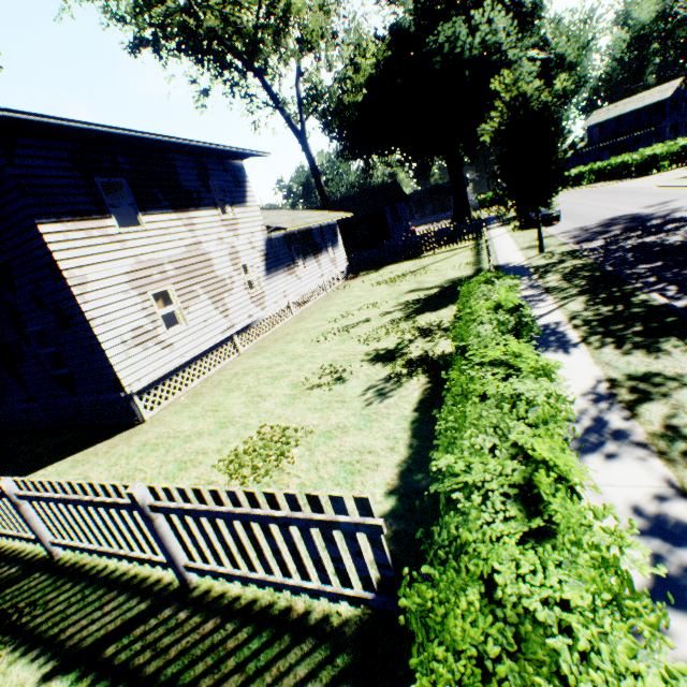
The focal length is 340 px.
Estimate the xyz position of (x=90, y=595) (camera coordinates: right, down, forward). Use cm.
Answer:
(-359, 357, 488)

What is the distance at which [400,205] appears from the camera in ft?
125

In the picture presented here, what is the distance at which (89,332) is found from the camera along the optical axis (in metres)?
9.62

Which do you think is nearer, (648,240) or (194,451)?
(194,451)

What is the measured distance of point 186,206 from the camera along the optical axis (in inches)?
516

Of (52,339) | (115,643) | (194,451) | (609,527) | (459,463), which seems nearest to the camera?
(609,527)

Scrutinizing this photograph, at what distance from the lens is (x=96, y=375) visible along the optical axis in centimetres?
1030

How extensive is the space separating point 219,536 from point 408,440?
11.1ft

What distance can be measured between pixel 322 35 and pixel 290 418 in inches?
1452

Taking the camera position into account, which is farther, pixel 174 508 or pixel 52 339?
pixel 52 339

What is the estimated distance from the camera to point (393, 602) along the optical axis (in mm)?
3291

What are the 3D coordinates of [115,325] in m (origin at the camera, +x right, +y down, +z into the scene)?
(-6.67, -0.52, 10.05)

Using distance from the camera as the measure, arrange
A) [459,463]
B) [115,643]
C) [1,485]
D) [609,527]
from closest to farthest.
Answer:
[609,527] → [459,463] → [115,643] → [1,485]

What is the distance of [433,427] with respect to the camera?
6.25m

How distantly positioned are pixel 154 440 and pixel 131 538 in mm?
4747

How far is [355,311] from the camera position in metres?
16.2

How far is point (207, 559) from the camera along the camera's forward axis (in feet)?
14.1

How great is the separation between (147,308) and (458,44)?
33890 mm

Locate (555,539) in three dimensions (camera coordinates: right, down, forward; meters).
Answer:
(1.34, 1.24, 2.18)

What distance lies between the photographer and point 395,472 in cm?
544

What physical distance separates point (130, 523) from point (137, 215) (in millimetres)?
10130

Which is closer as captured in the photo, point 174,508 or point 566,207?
point 174,508

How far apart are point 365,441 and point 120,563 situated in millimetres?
4297
